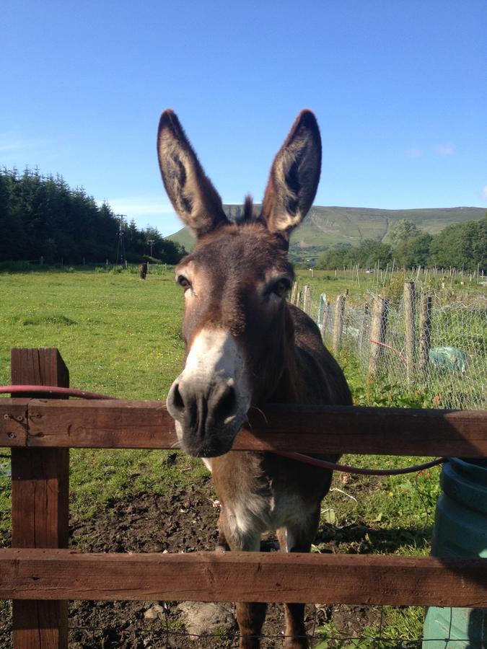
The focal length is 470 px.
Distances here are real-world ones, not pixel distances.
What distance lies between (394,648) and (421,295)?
5.12 meters

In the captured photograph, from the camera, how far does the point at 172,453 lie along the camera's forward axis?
5.93 meters

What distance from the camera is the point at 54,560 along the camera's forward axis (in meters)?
1.86

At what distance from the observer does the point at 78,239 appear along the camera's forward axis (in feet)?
217

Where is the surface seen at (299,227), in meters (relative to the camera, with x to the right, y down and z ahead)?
(0.31, -0.53, 2.61)

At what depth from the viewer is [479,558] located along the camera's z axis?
78.2 inches

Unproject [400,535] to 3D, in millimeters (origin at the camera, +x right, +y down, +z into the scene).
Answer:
(1408, 1889, 4250)

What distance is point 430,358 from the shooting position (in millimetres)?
6988

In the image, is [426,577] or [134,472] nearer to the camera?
[426,577]

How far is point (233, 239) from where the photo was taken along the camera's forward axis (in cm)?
226

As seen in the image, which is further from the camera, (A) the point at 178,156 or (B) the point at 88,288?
(B) the point at 88,288

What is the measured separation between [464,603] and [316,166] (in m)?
2.13

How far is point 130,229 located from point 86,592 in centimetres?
7904

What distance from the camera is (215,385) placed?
62.9 inches

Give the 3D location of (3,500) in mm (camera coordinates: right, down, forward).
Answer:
(-2355, 1727, 4668)

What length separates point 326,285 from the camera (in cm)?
3716

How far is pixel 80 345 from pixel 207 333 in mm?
11413

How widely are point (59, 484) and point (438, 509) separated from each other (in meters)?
1.83

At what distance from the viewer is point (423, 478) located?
487cm

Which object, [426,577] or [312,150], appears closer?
[426,577]

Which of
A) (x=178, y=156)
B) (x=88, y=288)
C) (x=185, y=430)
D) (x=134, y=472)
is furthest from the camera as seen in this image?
(x=88, y=288)

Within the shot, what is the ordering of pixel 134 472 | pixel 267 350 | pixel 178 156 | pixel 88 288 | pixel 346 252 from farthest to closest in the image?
pixel 346 252
pixel 88 288
pixel 134 472
pixel 178 156
pixel 267 350

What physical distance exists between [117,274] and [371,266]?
3220 centimetres
